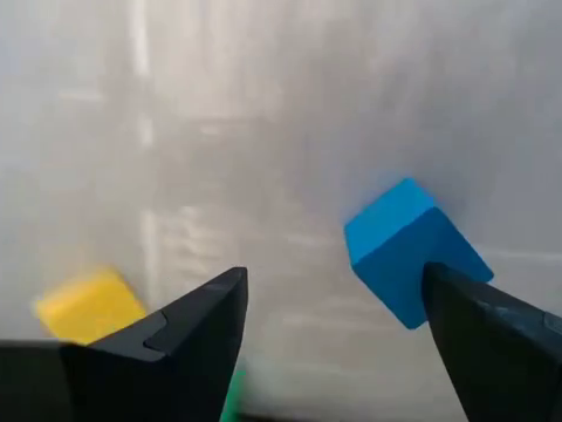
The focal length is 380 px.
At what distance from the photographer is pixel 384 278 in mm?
107

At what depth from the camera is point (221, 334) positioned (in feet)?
0.266

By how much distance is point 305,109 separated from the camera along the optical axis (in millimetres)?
118

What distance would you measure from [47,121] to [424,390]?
17.5 cm

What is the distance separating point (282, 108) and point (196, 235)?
5.5 centimetres

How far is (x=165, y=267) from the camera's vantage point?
0.144 m

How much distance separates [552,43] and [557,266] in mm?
73

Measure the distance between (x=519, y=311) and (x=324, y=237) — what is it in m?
0.070

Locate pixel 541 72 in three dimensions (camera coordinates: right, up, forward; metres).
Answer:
(0.075, 0.040, 0.108)

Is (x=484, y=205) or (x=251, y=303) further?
(x=251, y=303)

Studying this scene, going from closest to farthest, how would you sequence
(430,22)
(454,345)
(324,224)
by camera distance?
(454,345) → (430,22) → (324,224)

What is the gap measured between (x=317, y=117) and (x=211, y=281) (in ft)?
0.199

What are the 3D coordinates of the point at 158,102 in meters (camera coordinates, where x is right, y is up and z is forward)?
(-0.039, 0.035, 0.122)

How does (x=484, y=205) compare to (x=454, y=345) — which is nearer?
(x=454, y=345)

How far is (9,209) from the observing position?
142 mm

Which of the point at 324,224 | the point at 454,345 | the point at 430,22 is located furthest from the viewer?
the point at 324,224

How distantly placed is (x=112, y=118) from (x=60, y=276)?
0.227 feet

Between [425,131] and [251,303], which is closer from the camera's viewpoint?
[425,131]

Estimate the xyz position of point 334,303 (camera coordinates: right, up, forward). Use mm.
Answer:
(20, -35, 143)

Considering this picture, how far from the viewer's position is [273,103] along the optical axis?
11.9cm

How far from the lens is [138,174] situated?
132 mm

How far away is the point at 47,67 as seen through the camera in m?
0.122

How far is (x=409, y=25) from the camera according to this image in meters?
0.107
